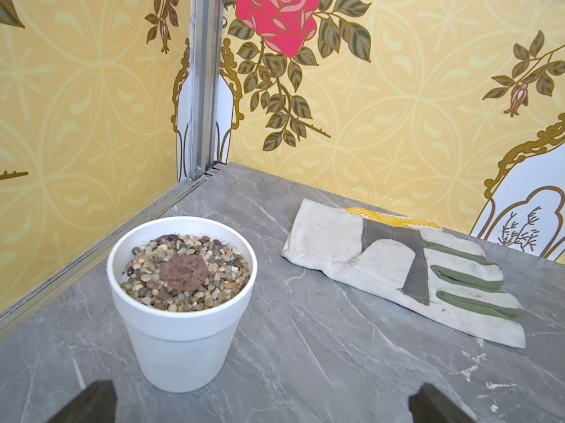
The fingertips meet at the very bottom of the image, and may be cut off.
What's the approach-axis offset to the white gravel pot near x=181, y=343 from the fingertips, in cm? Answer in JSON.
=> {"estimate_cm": 6.7}
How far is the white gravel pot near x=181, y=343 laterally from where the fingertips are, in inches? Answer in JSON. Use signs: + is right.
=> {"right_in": -1.7}
